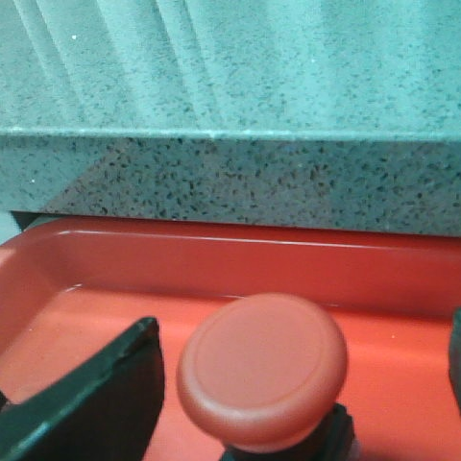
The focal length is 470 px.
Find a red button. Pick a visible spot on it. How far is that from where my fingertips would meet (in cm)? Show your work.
Where the fingertips would meet: at (314, 349), depth ≈ 11.7 cm
Red button: at (261, 372), depth ≈ 10.4 cm
Ahead = object depth − fingertip depth = 10.4 − 11.7 = -1.3 cm
Right of the fingertips ≈ -1.2 cm
Down from the fingertips ≈ 0.2 cm
Total distance = √(ahead² + right² + down²) = √((-1.3)² + (-1.2)² + 0.2²) = 1.8 cm
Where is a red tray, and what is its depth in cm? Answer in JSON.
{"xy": [78, 279], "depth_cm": 24.3}
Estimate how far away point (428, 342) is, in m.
0.197
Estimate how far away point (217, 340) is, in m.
0.112
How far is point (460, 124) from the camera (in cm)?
15.2
